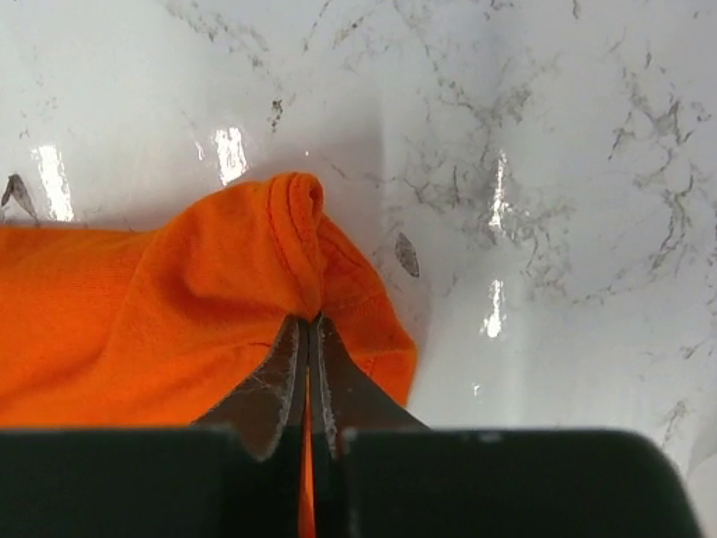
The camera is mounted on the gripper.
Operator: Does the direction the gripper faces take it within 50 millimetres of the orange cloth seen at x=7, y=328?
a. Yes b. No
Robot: b
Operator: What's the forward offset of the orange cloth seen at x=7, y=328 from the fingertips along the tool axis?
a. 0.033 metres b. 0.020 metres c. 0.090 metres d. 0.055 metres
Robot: b
